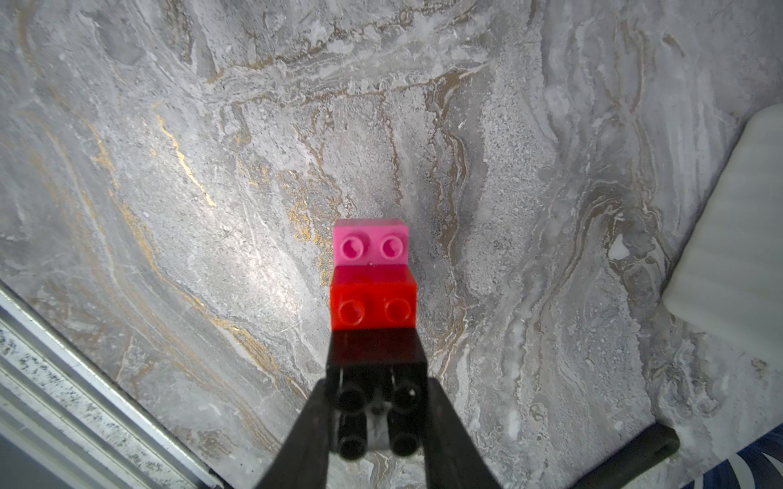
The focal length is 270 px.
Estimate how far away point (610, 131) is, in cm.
20.8
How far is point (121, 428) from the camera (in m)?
0.219
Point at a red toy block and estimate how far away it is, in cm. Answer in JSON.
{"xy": [373, 292], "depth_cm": 9.6}
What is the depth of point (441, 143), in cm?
19.6
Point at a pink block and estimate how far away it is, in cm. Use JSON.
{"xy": [371, 241], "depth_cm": 10.7}
